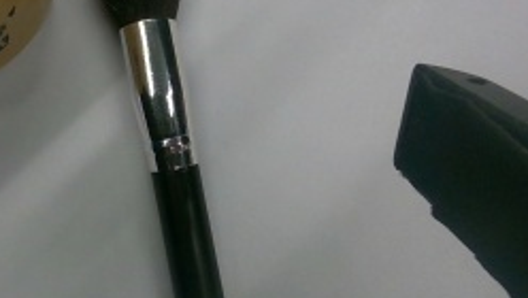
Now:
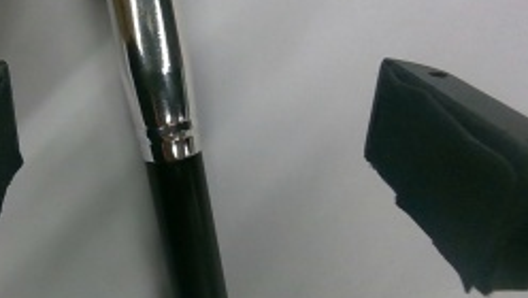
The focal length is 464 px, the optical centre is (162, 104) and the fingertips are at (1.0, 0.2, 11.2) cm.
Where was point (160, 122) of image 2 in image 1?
[163, 137]
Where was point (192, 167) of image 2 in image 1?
[190, 177]
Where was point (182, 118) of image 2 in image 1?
[180, 133]
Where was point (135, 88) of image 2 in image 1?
[142, 110]
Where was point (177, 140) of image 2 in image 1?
[177, 152]
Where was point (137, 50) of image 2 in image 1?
[144, 78]
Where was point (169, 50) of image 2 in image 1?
[170, 77]
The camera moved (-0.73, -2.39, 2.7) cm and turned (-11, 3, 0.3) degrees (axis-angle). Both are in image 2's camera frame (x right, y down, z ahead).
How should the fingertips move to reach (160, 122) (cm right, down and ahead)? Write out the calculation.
Match in image 1: (163, 137)
Lens distortion: small
Corrected for the turn = (163, 137) rotated by (11, -3, -0.3) degrees = (138, 48)
Parallax in y = 48 - 122 = -74 px
Pixels from centre = 48 - 104 = -56 px
Depth = (focal length * move down - pixels from centre * move ahead) / parallax = (464 * (-2.39) - (-56) * 2.7) / (-74) = (-1108.96 - (-151.2)) / (-74) = -957.76 / (-74) = 12.9 cm
Right of the camera = (x - centre x) * depth / focal length = (160 - 162) * 12.9 / 464 = -0.1 cm
Down from the camera = (y - centre y) * depth / focal length = (122 - 104) * 12.9 / 464 = 0.5 cm
From the fingertips = (right, down, depth) - fingertips = (-0.1, 0.5, 12.9) - (1.0, 0.2, 11.2) = (-1.1, 0.3, 1.7) cm
Is that point where the fingertips would close? no
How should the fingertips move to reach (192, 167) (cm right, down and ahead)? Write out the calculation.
Match in image 1: (190, 177)
Lens distortion: small
Corrected for the turn = (190, 177) rotated by (11, -3, -0.3) degrees = (166, 87)
Parallax in y = 87 - 167 = -80 px
Pixels from centre = 87 - 104 = -17 px
Depth = (focal length * move down - pixels from centre * move ahead) / parallax = (464 * (-2.39) - (-17) * 2.7) / (-80) = (-1108.96 - (-45.9)) / (-80) = -1063.06 / (-80) = 13.3 cm
Right of the camera = (x - centre x) * depth / focal length = (192 - 162) * 13.3 / 464 = 0.9 cm
Down from the camera = (y - centre y) * depth / focal length = (167 - 104) * 13.3 / 464 = 1.8 cm
From the fingertips = (right, down, depth) - fingertips = (0.9, 1.8, 13.3) - (1.0, 0.2, 11.2) = (-0.1, 1.6, 2.1) cm
Is that point where the fingertips would close? no
